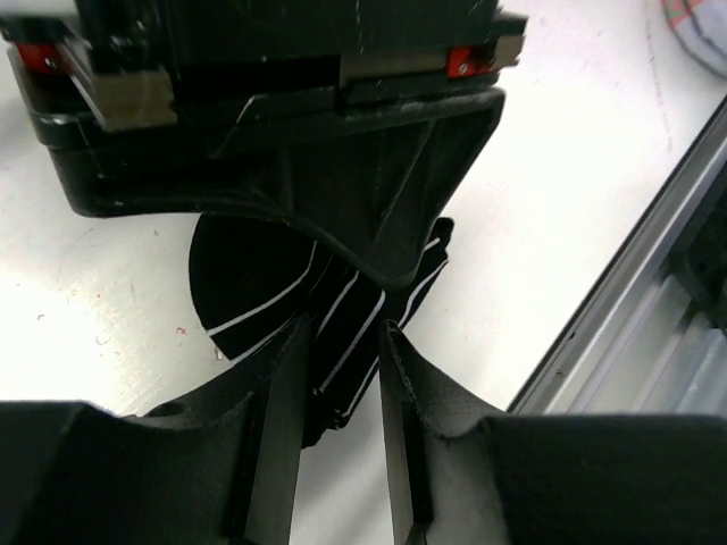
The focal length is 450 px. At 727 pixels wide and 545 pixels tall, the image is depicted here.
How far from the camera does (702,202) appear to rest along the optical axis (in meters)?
0.267

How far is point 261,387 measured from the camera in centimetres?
8.7

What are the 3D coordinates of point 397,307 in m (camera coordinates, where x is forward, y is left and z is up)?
(0.179, -0.014, -0.013)

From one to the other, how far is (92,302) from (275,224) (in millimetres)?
68

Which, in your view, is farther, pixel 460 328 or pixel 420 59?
pixel 460 328

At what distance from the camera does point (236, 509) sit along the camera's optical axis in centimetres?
6.7

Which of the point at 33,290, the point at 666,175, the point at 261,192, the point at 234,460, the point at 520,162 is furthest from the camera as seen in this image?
the point at 666,175

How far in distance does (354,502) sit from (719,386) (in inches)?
8.51

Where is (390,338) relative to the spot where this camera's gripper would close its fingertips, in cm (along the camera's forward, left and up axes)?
(-2.8, -1.4, 0.0)

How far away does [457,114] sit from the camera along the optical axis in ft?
0.351

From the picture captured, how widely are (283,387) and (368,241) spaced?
0.176 feet

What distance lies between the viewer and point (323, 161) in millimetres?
102

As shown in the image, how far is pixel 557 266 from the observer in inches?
8.84

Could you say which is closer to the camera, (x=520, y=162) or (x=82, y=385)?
(x=82, y=385)

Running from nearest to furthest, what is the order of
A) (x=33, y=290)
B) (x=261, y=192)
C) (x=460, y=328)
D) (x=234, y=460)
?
1. (x=234, y=460)
2. (x=261, y=192)
3. (x=33, y=290)
4. (x=460, y=328)

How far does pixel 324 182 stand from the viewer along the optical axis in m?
0.107

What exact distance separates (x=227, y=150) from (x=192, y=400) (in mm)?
45

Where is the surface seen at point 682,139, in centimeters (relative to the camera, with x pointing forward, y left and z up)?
(27.6, -20.1, 8.6)

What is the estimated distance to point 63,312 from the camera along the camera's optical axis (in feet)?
0.480

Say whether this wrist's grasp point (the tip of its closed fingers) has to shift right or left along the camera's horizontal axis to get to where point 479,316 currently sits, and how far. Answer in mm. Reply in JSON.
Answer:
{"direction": "right", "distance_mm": 60}

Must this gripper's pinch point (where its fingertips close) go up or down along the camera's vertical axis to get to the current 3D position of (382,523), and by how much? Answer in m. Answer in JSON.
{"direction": "down", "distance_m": 0.081}

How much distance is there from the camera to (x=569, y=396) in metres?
0.214

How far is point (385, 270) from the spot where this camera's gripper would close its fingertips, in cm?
2.4

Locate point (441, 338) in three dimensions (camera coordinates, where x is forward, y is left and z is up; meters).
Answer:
(0.195, -0.035, -0.028)

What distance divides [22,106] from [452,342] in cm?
18.5

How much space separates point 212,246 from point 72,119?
104 millimetres

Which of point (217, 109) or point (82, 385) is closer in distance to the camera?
point (217, 109)
